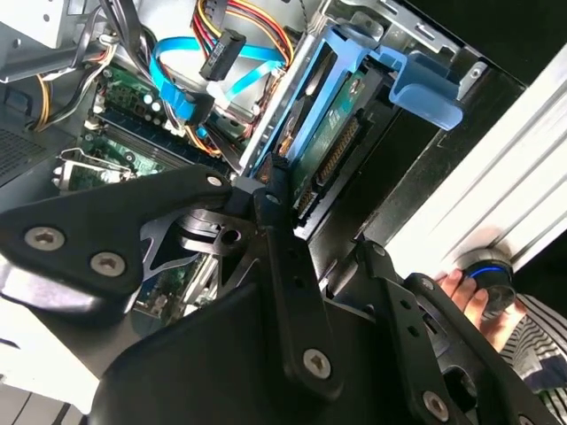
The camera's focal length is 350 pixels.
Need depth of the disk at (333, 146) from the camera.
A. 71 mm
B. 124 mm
B.
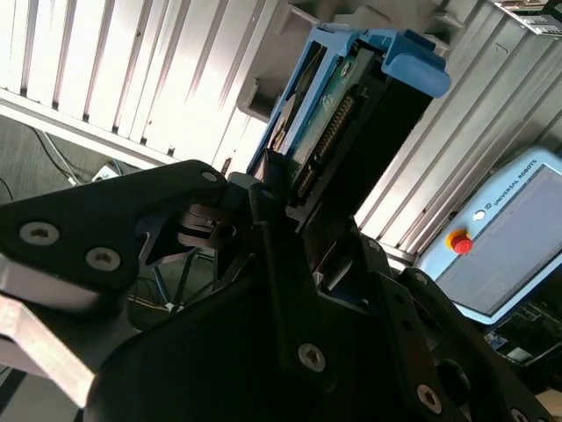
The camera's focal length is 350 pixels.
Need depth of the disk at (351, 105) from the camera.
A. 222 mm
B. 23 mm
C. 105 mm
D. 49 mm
C.
